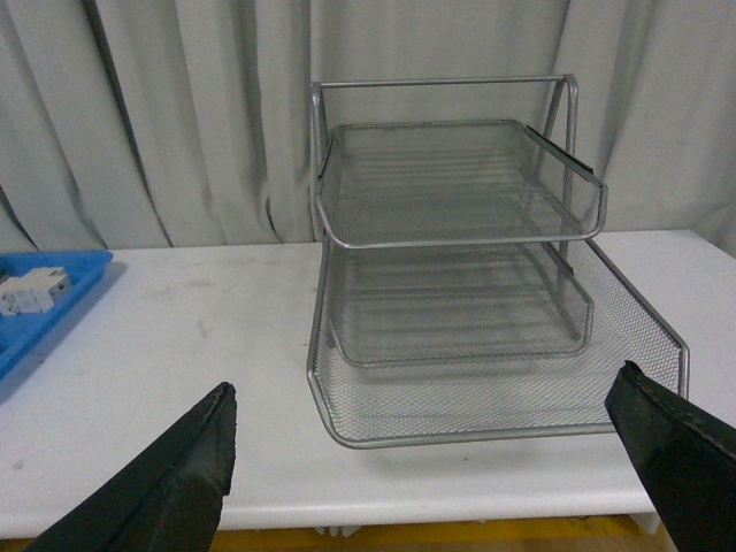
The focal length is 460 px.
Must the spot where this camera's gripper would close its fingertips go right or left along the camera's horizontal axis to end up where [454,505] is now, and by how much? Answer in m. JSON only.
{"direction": "right", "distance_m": 0.060}

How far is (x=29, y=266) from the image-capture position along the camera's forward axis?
0.679 m

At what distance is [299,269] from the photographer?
0.706 meters

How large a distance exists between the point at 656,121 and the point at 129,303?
0.788 meters

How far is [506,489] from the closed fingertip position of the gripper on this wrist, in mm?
323

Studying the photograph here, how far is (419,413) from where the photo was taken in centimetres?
30.6

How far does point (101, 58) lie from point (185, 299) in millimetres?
330

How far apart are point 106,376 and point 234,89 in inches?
15.17

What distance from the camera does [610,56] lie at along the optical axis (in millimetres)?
593

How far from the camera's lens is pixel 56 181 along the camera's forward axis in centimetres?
65.3

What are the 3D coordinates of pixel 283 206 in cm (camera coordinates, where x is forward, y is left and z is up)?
(69.6, 12.9, 11.4)

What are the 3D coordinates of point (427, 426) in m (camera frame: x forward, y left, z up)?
(0.298, -0.038, -0.094)

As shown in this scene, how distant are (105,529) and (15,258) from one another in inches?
31.27

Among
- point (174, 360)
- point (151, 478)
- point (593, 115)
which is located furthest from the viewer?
point (593, 115)

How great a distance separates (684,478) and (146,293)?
0.691 meters

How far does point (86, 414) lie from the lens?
1.503 ft

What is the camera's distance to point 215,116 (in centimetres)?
60.7

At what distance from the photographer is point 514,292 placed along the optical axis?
59.6 cm

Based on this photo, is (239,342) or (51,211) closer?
(239,342)

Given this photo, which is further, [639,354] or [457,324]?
[457,324]

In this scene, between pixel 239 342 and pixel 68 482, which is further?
pixel 239 342

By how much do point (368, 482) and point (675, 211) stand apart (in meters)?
0.661

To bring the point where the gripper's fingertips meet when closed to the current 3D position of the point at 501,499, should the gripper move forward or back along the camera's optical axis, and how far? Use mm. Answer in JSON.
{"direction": "forward", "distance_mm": 258}

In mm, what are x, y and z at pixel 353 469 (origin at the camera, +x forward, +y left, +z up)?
(391, 13, -161)

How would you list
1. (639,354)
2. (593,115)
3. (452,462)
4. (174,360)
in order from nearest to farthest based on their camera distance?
(639,354) → (452,462) → (174,360) → (593,115)

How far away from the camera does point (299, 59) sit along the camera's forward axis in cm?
58.5

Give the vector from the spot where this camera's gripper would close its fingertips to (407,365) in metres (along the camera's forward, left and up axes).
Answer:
(0.388, -0.034, -0.066)
